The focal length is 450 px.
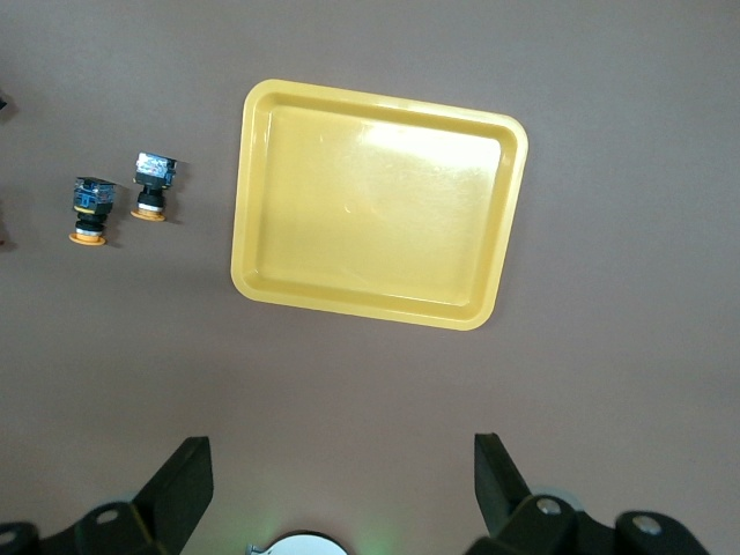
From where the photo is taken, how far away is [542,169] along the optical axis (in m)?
0.542

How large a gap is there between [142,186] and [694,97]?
0.676m

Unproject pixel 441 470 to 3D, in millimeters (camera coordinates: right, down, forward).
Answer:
(98, 274, 641)

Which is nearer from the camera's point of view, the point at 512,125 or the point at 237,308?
the point at 512,125

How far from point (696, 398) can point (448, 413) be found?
338mm

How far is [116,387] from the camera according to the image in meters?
0.626

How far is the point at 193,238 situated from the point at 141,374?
0.211m

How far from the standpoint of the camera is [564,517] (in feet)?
0.327

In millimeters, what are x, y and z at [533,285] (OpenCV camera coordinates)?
(207, 7, 575)

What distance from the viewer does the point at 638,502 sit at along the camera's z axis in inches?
25.35

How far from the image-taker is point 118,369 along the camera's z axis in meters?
0.620

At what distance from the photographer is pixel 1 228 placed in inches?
22.86

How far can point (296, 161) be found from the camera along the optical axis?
54.9 centimetres

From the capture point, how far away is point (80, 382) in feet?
2.055

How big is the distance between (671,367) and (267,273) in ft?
1.812

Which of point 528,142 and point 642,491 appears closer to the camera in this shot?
point 528,142

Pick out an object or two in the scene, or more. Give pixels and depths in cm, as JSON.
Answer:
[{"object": "yellow tray", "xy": [360, 304], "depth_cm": 56.5}]

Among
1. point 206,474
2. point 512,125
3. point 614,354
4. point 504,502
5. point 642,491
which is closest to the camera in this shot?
point 504,502
